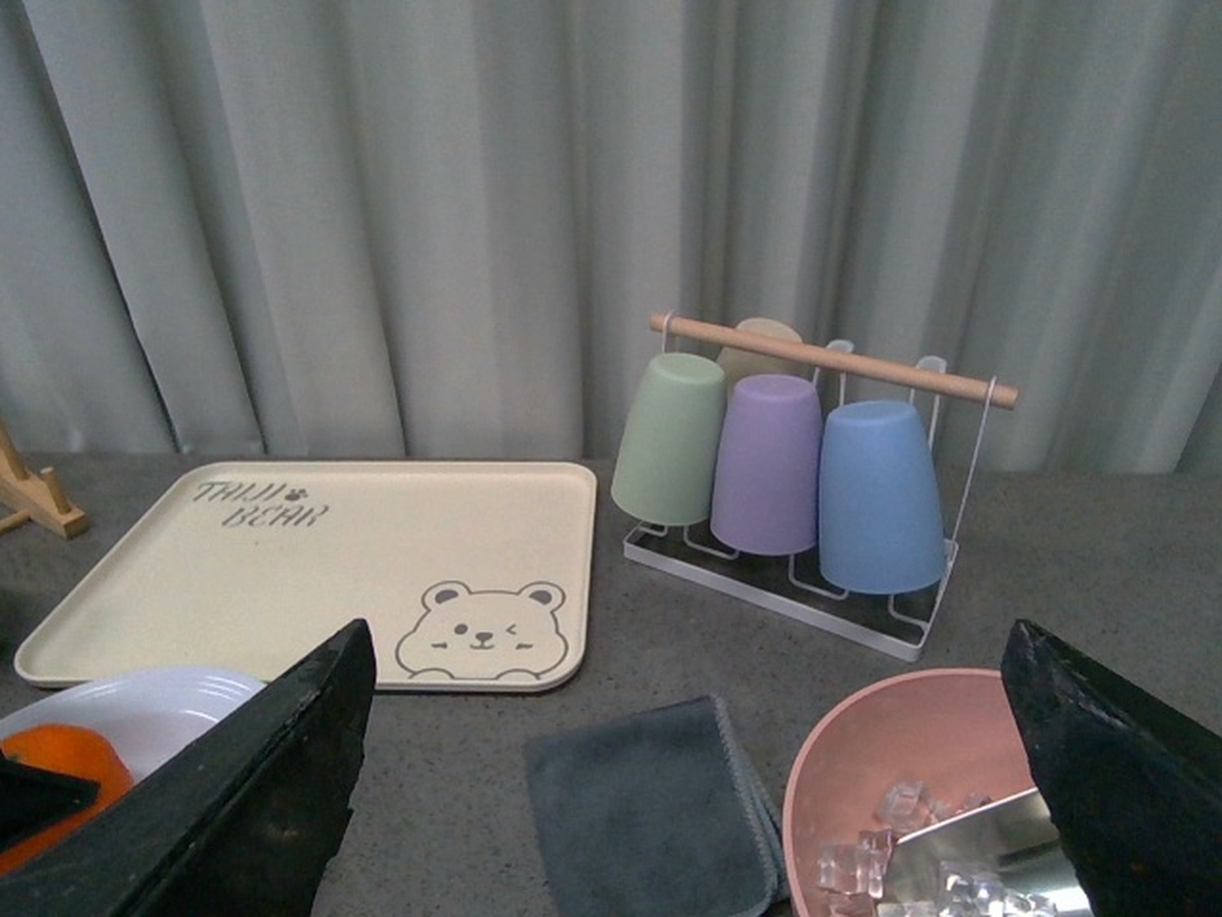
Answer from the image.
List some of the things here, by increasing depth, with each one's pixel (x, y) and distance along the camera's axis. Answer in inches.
1. clear ice cube: [841, 868]; 13.5 in
2. clear ice cube: [875, 849]; 13.8 in
3. clear ice cube: [904, 807]; 14.6 in
4. pink bowl: [900, 759]; 14.8 in
5. dark gray cloth: [659, 812]; 15.8 in
6. white plate: [147, 715]; 17.3 in
7. blue cup: [881, 516]; 18.0 in
8. purple cup: [764, 501]; 19.6 in
9. cup drying rack: [900, 625]; 20.7 in
10. green cup: [663, 474]; 21.0 in
11. cream bear tray: [463, 575]; 23.2 in
12. wooden stand: [41, 497]; 24.9 in

